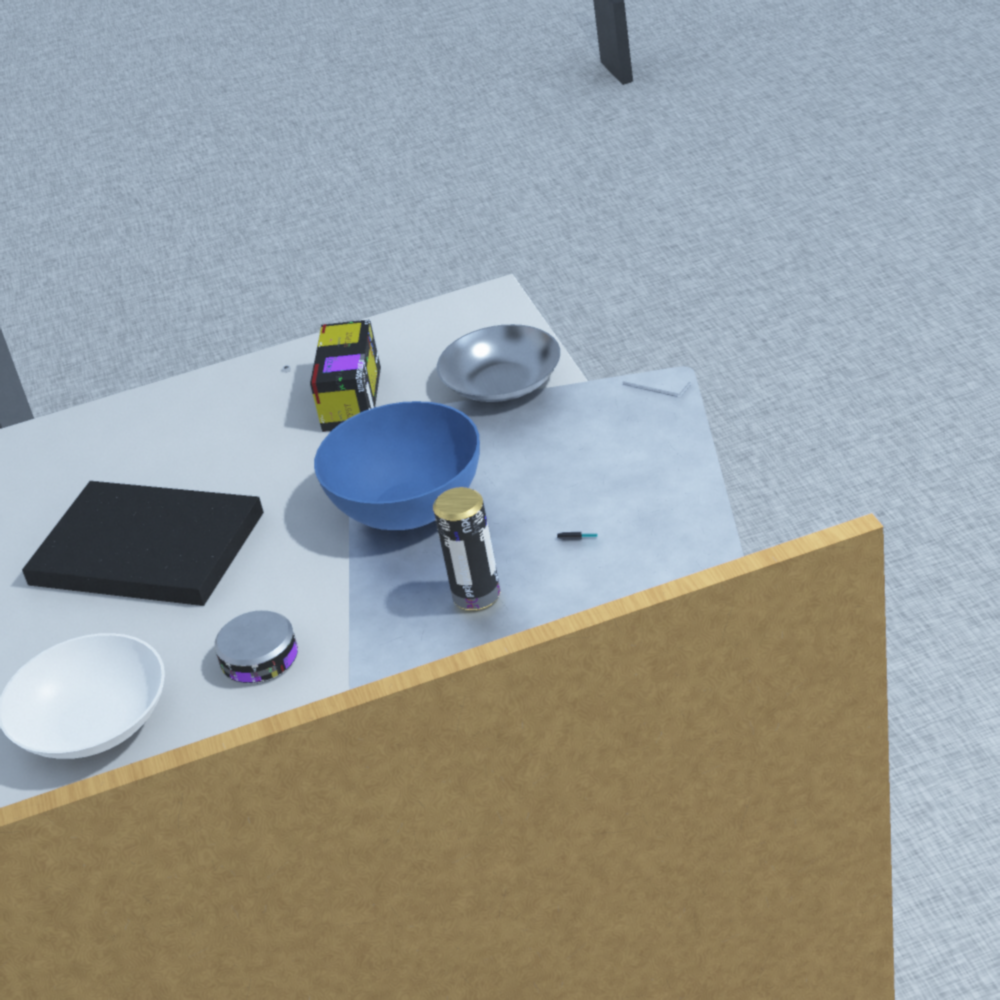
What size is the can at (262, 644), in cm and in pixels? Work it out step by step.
Physical size ≈ 8.3 cm
Edge pixels: (218, 659), (294, 634)
Size in the image = √((294 - 218)² + (659 - 634)²) = 80 px
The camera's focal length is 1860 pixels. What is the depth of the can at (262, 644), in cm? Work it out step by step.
Depth = focal length · physical size / size in the image = 1860 · 8.3 / 80 = 193.0 cm
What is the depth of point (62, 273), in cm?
440.1
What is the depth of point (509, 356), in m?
2.367
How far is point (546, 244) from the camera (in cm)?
417.9
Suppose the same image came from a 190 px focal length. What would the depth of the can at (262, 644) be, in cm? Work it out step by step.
Depth = focal length · physical size / size in the image = 190 · 8.3 / 80 = 19.7 cm
